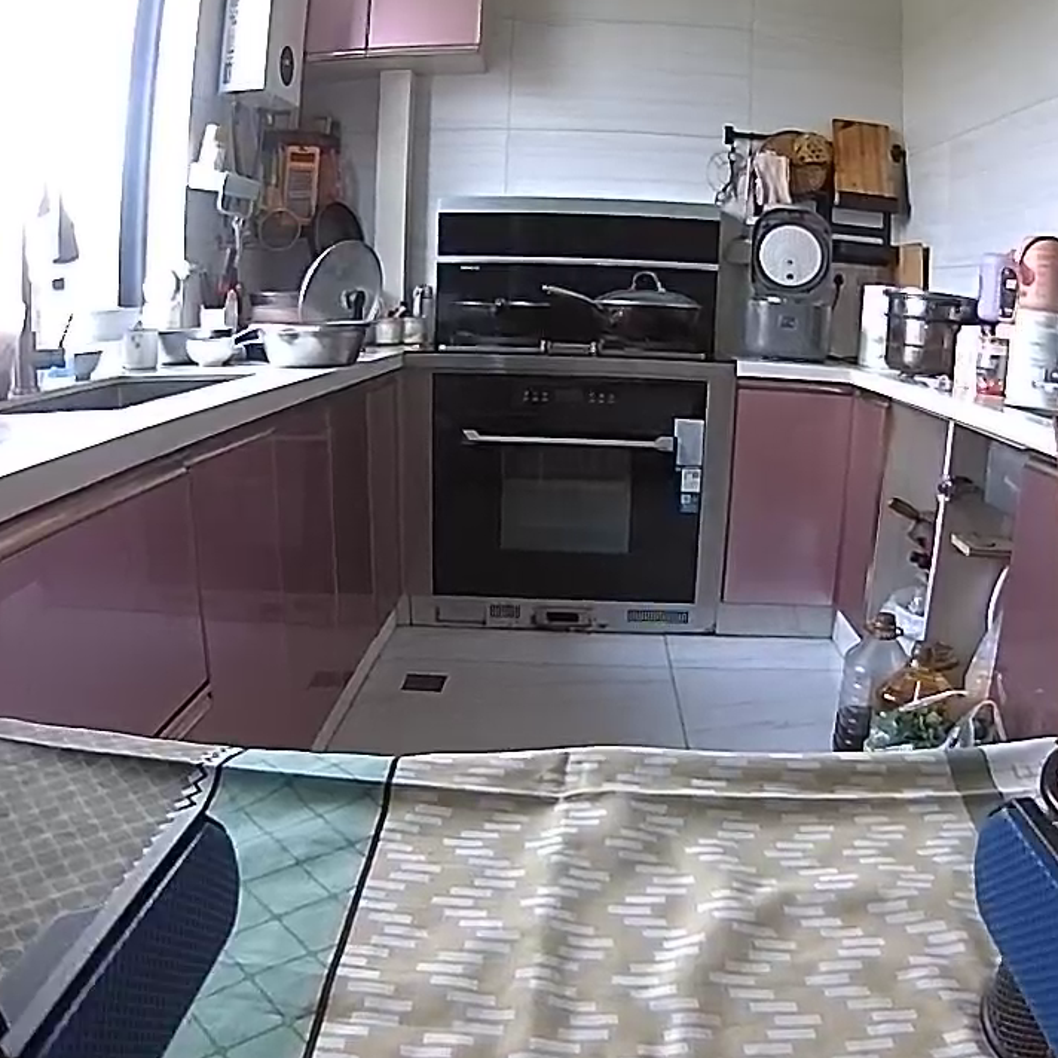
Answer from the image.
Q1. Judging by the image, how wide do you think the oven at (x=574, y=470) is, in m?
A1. 0.811 m

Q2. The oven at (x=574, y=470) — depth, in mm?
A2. 2532 mm

